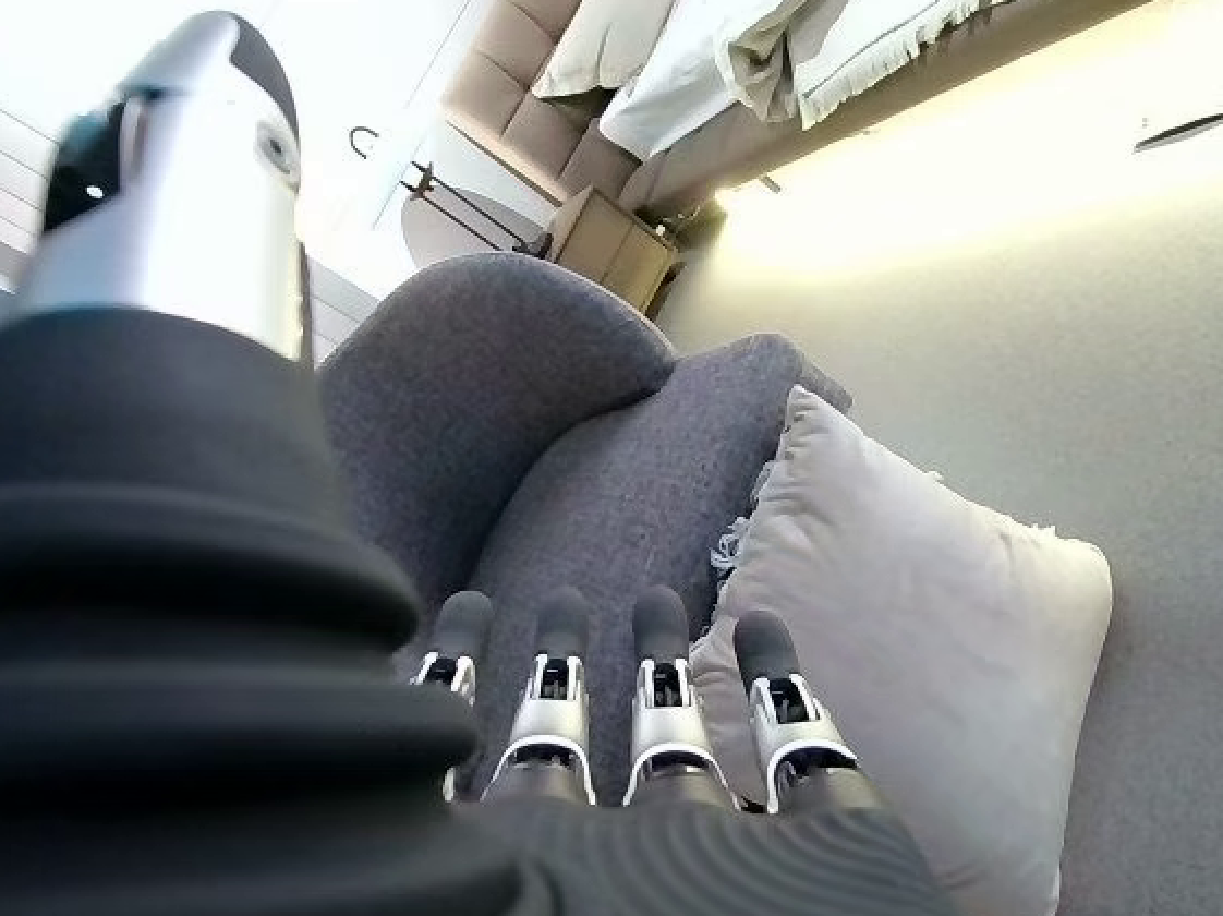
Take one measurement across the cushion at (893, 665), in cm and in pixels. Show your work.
True span ≈ 36.4 cm
Opposite edges: (729, 576), (1074, 764)
Span in the image = √((1074 - 729)² + (764 - 576)²) = 393 px
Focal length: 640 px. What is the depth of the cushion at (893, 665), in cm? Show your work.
Depth = focal length · true span / span in the image = 640 · 36.4 / 393 = 59.3 cm
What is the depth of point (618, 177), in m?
2.14
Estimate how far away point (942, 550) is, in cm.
57.8
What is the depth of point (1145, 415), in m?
0.71
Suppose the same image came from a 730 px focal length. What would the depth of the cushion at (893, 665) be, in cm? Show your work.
Depth = focal length · true span / span in the image = 730 · 36.4 / 393 = 67.6 cm
